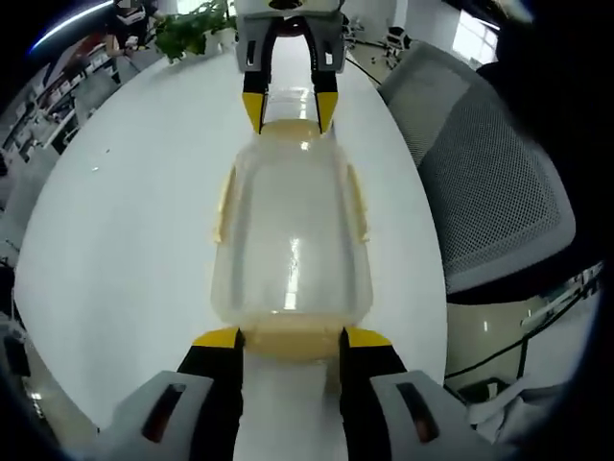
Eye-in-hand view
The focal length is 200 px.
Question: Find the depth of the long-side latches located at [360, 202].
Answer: The estimated depth of the long-side latches located at [360, 202] from the camera is 197mm.

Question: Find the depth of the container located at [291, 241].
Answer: The estimated depth of the container located at [291, 241] from the camera is 176mm.

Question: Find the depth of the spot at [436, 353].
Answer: The estimated depth of the spot at [436, 353] from the camera is 139mm.

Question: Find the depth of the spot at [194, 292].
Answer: The estimated depth of the spot at [194, 292] from the camera is 169mm.

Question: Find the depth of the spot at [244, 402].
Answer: The estimated depth of the spot at [244, 402] from the camera is 126mm.

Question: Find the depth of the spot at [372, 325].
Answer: The estimated depth of the spot at [372, 325] from the camera is 156mm.

